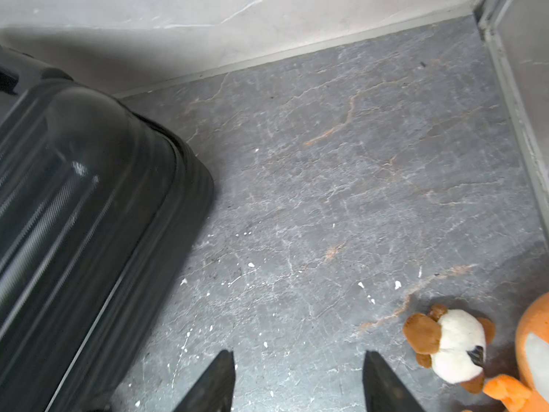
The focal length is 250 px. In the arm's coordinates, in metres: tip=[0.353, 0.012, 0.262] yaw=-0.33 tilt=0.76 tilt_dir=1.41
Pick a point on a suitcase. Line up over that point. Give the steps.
Suitcase: pixel (88, 188)
Where the gripper would land: (334, 315)
Error right in the picture ≈ -0.211 m
Error up in the picture ≈ 0.109 m
Picture right, in the arm's axes = (cos(yaw), sin(yaw)) = (cos(-0.33), sin(-0.33)) = (0.946, -0.324)
Picture up, in the arm's axes = (-sin(yaw), cos(yaw)) = (0.324, 0.946)
Move = error right · picture right + error up · picture up = -0.211 · (0.946, -0.324) + 0.109 · (0.324, 0.946) = (-0.164, 0.171) m
New position = tip + move = (0.353, 0.012) + (-0.164, 0.171) = (0.189, 0.183) m
Length of the move = √((-0.164)² + 0.171²) = 0.237 m
Already lined up (within 0.02 m)? 0.237 ≥ 0.02, so no
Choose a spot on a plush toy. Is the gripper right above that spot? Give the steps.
Plush toy: pixel (447, 337)
Where the gripper would land: (334, 315)
Error right in the picture ≈ 0.128 m
Error up in the picture ≈ -0.018 m
Picture right, in the arm's axes = (cos(yaw), sin(yaw)) = (cos(-0.33), sin(-0.33)) = (0.946, -0.324)
Picture up, in the arm's axes = (-sin(yaw), cos(yaw)) = (0.324, 0.946)
Move = error right · picture right + error up · picture up = 0.128 · (0.946, -0.324) + (-0.018) · (0.324, 0.946) = (0.115, -0.058) m
New position = tip + move = (0.353, 0.012) + (0.115, -0.058) = (0.468, -0.046) m
Length of the move = √(0.115² + (-0.058)²) = 0.129 m
Lined up (within 0.02 m)? 0.129 ≥ 0.02, so no
